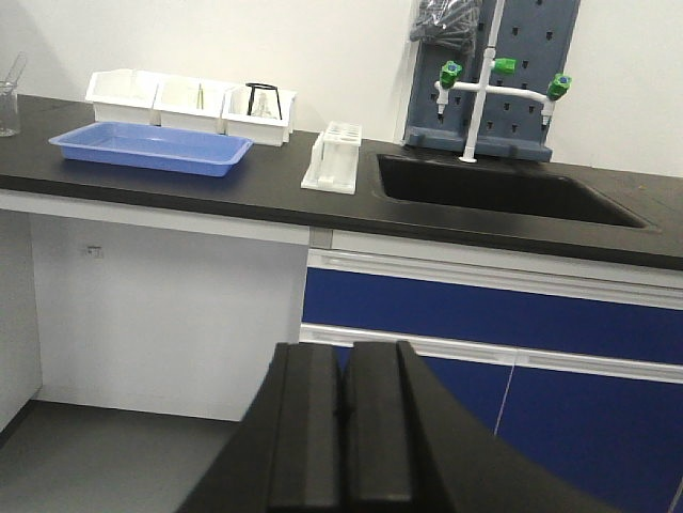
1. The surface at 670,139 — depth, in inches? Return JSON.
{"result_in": 60.2}
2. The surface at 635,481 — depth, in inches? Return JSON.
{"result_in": 40.6}
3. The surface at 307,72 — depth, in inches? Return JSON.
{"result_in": 57.9}
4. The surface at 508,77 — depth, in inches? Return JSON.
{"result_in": 56.6}
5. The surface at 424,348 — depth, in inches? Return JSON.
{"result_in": 36.7}
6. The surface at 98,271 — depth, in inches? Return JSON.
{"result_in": 49.8}
